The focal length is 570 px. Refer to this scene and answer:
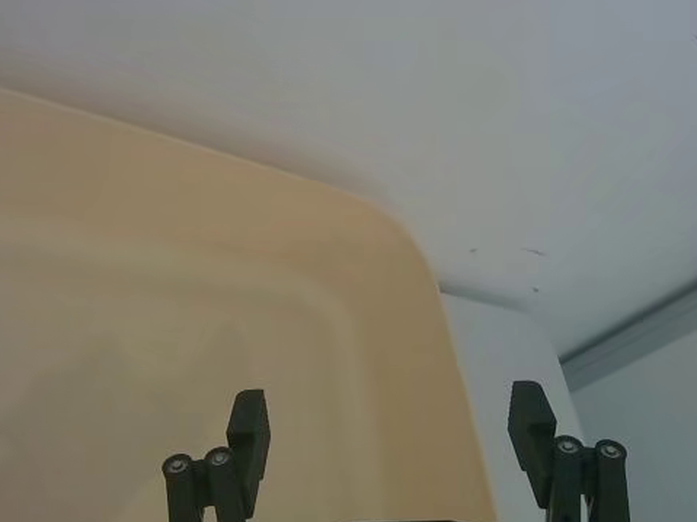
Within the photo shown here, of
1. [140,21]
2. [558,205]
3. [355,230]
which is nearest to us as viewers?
[140,21]

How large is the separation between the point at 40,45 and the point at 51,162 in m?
0.05

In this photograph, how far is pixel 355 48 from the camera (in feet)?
0.90

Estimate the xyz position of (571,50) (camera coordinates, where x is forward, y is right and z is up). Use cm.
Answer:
(28.8, 11.1, 10.5)

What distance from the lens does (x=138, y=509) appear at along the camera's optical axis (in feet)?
0.73

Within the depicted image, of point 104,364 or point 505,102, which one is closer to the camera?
point 104,364

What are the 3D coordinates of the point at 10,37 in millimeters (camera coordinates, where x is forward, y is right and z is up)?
(249, -142, 94)

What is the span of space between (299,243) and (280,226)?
0.053 ft

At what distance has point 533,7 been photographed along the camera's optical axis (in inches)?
10.51

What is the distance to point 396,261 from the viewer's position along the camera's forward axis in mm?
307

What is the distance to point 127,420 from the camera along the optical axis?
24.4cm

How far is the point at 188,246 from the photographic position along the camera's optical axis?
0.29 m

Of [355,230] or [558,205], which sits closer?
[355,230]

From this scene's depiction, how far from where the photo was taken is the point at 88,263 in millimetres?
267

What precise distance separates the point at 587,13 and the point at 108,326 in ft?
0.87

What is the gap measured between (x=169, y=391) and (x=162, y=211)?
0.277 feet

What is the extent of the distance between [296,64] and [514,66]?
11.0 centimetres

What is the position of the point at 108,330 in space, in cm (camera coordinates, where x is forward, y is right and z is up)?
(25.8, -10.8, -3.2)

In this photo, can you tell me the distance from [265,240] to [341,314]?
62 millimetres

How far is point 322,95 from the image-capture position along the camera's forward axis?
29.4 cm

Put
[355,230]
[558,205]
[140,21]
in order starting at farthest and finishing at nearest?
1. [558,205]
2. [355,230]
3. [140,21]

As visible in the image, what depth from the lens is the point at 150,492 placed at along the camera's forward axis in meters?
0.23
